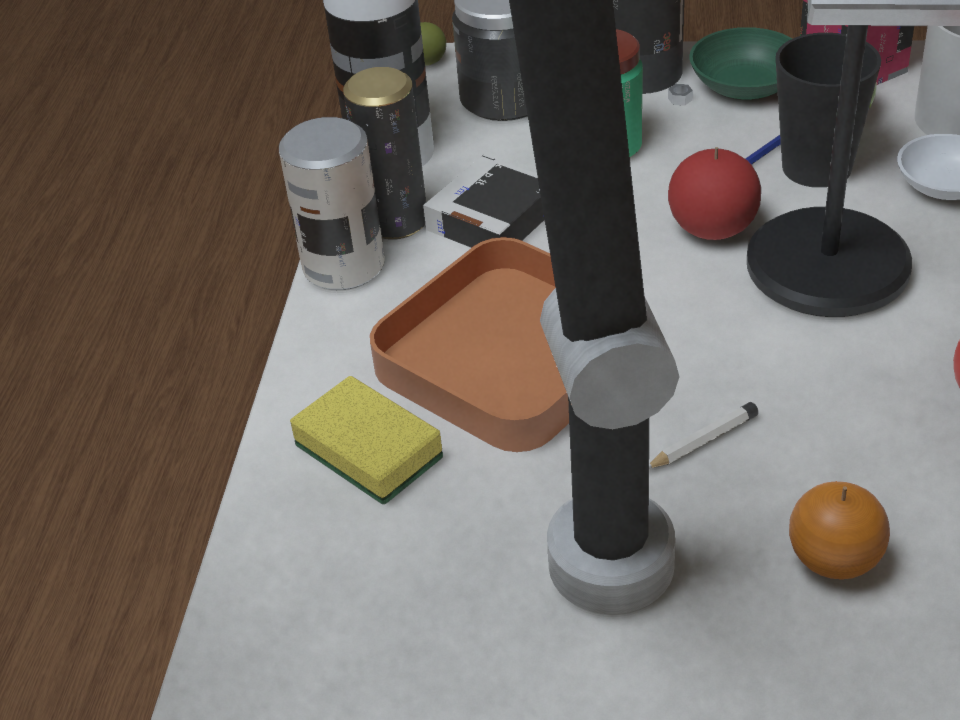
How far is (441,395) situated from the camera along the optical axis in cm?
100.7

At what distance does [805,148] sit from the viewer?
1167 millimetres

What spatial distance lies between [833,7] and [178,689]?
0.537 m

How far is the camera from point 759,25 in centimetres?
272.0

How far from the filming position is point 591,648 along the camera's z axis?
0.870 metres

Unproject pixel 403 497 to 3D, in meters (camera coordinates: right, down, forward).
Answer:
(-0.051, 0.092, 0.971)

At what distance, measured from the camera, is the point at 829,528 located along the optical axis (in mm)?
861

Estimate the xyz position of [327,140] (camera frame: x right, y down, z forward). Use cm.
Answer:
(-11.3, -16.3, 107.6)

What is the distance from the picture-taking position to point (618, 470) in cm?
82.2

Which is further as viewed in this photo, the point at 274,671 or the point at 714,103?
the point at 714,103

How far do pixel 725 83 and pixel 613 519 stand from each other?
55.2cm

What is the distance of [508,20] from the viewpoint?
4.036 ft

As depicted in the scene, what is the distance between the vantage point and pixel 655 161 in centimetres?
123.7

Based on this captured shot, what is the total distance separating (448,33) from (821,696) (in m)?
2.127

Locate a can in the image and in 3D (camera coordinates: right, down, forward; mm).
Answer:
(332, 202), at (-109, -117, 1077)

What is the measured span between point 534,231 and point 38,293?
132.1 cm

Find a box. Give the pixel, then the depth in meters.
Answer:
(486, 204), 1.163 meters

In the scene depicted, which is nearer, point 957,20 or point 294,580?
point 957,20

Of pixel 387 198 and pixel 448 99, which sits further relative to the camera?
pixel 448 99
